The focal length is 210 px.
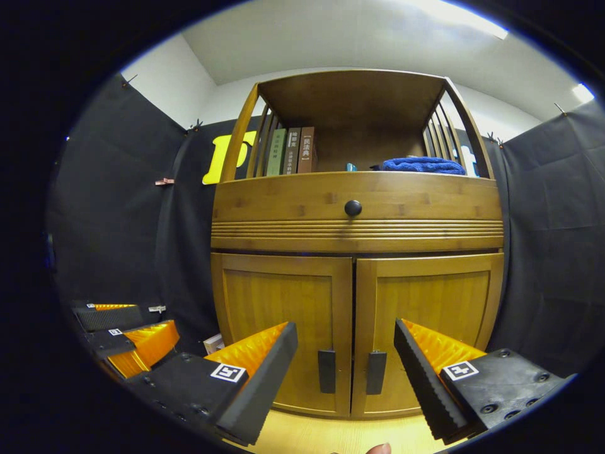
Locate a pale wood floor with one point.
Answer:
(317,435)

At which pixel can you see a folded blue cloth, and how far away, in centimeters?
(421,164), 35.1 centimeters

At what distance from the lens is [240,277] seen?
35.1 cm

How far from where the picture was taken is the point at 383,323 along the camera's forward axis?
0.270m

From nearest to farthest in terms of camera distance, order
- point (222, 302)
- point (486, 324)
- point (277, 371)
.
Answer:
1. point (277, 371)
2. point (486, 324)
3. point (222, 302)

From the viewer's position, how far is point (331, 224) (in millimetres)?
314

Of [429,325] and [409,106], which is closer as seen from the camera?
[429,325]

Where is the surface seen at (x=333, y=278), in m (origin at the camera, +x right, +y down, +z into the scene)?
(0.046, 0.091, 0.302)

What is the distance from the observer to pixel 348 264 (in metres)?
0.297

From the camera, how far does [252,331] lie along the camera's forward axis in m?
0.336

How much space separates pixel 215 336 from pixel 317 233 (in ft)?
2.024

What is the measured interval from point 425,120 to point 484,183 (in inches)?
20.52

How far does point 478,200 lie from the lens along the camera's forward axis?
0.244 metres

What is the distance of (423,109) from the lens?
512 millimetres

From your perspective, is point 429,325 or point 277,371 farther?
point 429,325

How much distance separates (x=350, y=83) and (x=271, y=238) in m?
0.582

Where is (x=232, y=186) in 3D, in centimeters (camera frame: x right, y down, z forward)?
(-14.2, -8.9, 38.1)

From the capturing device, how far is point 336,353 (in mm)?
285

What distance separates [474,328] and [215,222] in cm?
53.7
